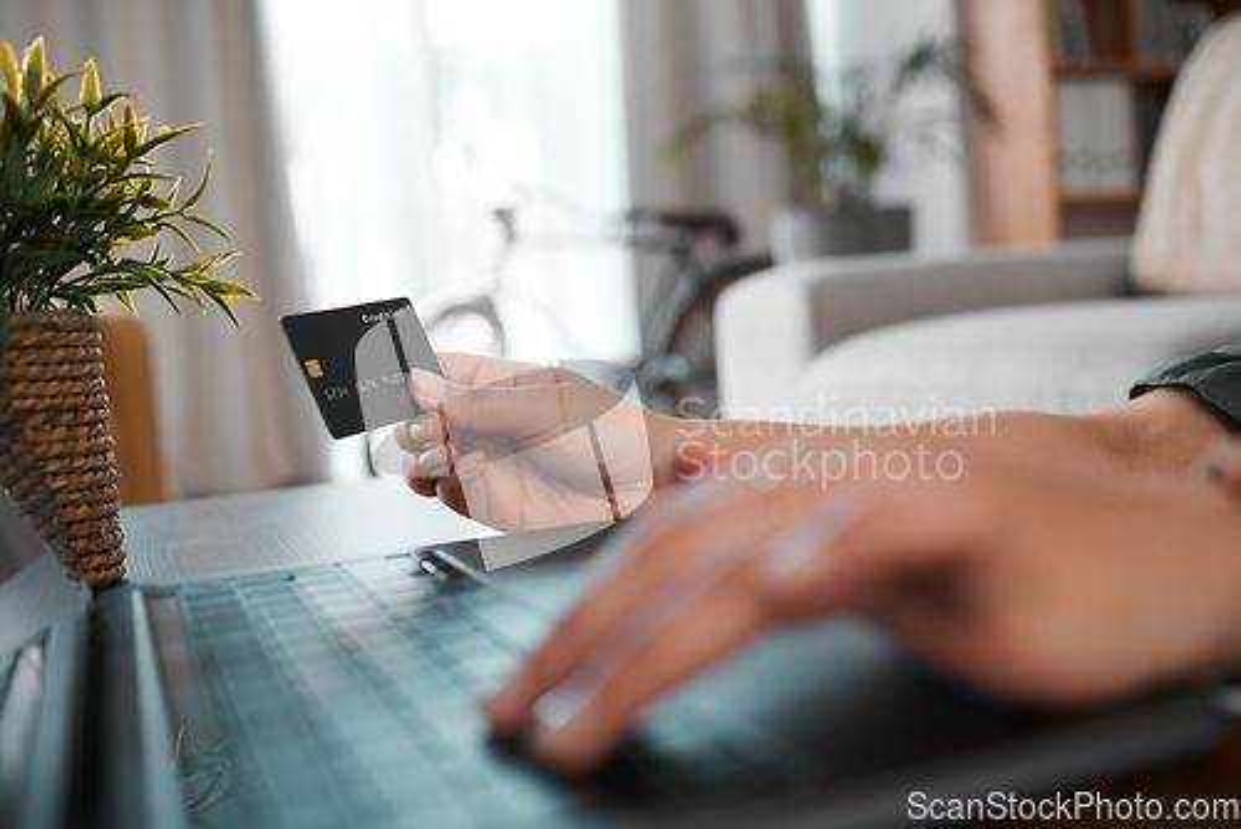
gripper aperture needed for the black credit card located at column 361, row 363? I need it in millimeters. Approximately 72 mm.
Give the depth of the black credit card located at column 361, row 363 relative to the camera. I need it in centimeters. Approximately 81.8 cm.
